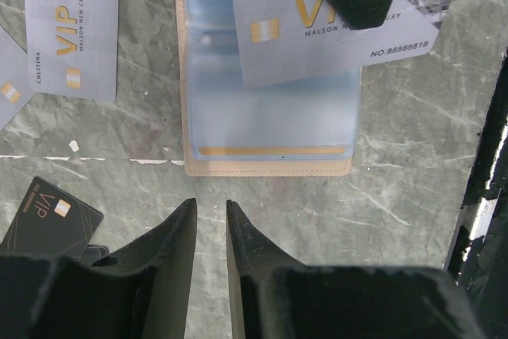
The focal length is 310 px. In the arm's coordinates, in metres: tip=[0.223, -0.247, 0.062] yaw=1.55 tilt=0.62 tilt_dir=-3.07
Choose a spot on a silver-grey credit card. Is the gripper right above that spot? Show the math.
Silver-grey credit card: pixel (71, 25)
Spot straight below the gripper: (219, 177)
Offset right in the picture ≈ -0.087 m
Offset up in the picture ≈ 0.090 m
Picture right, in the arm's axes = (cos(yaw), sin(yaw)) = (cos(1.55), sin(1.55)) = (0.021, 1.000)
Picture up, in the arm's axes = (-sin(yaw), cos(yaw)) = (-1.000, 0.021)
Move = offset right · picture right + offset up · picture up = -0.087 · (0.021, 1.000) + 0.090 · (-1.000, 0.021) = (-0.092, -0.085) m
New position = tip + move = (0.223, -0.247) + (-0.092, -0.085) = (0.131, -0.332) m
Length of the move = √((-0.092)² + (-0.085)²) = 0.125 m
Lined up (within 0.02 m)? 0.125 ≥ 0.02, so no
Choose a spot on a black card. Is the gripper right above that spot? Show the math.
Black card: pixel (56, 222)
Spot straight below the gripper: (219, 177)
Offset right in the picture ≈ -0.116 m
Offset up in the picture ≈ -0.037 m
Picture right, in the arm's axes = (cos(yaw), sin(yaw)) = (cos(1.55), sin(1.55)) = (0.021, 1.000)
Picture up, in the arm's axes = (-sin(yaw), cos(yaw)) = (-1.000, 0.021)
Move = offset right · picture right + offset up · picture up = -0.116 · (0.021, 1.000) + (-0.037) · (-1.000, 0.021) = (0.035, -0.117) m
New position = tip + move = (0.223, -0.247) + (0.035, -0.117) = (0.258, -0.364) m
Length of the move = √(0.035² + (-0.117)²) = 0.122 m
Lined up (within 0.02 m)? 0.122 ≥ 0.02, so no
